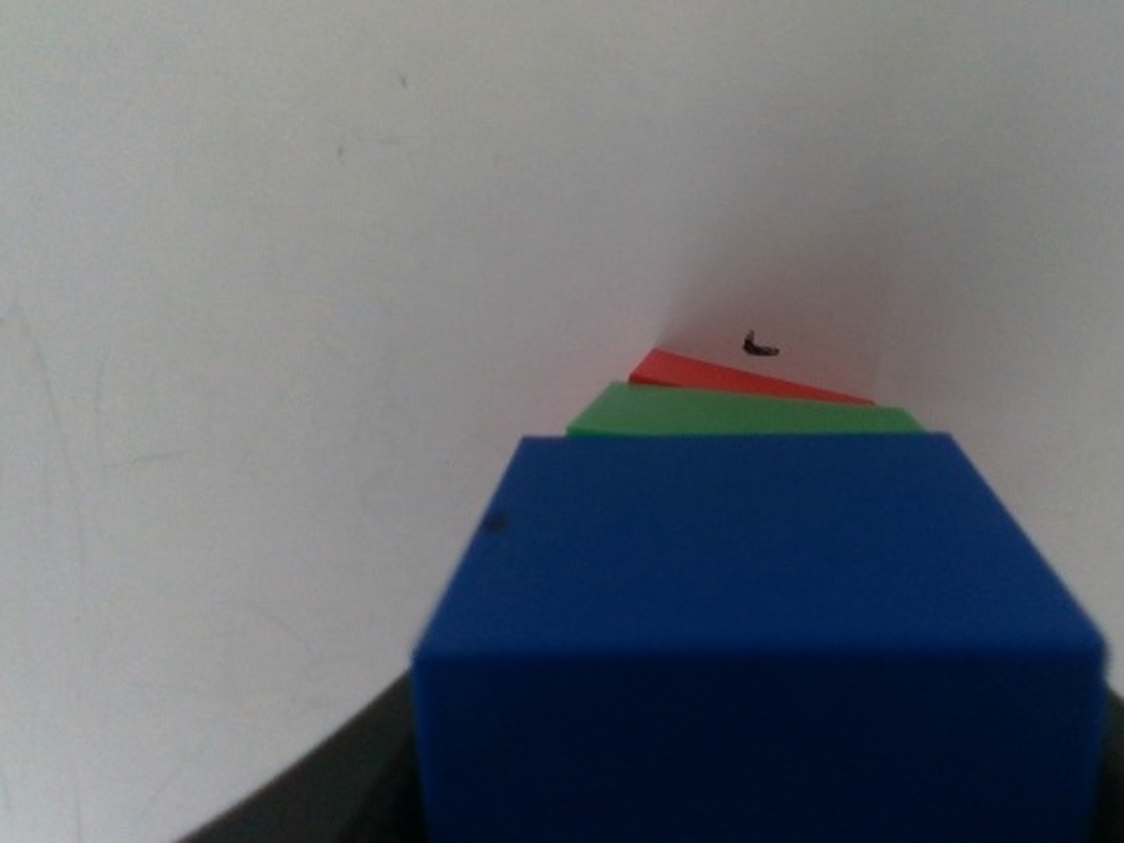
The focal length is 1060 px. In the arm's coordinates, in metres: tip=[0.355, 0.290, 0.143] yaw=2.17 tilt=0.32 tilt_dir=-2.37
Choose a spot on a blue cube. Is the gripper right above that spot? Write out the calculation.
Blue cube: at (750, 612)
Where the gripper would land: (738, 561)
Gap right in the picture ≈ 0.001 m
Gap up in the picture ≈ 0.020 m, ignoring height (the point only appears below the landing spot because of the viewpoint)
Picture right, in the arm's axes = (cos(yaw), sin(yaw)) = (cos(2.17), sin(2.17)) = (-0.564, 0.826)
Picture up, in the arm's axes = (-sin(yaw), cos(yaw)) = (-0.826, -0.564)
Move = gap right × picture right + gap up × picture up = 0.001 × (-0.564, 0.826) + 0.020 × (-0.826, -0.564) = (-0.017, -0.010) m
New position = tip + move = (0.355, 0.290) + (-0.017, -0.010) = (0.338, 0.280) m
Distance to move = √((-0.017)² + (-0.010)²) = 0.01972 m
Lined up (within 0.02 m)? 0.01972 < 0.02, so yes
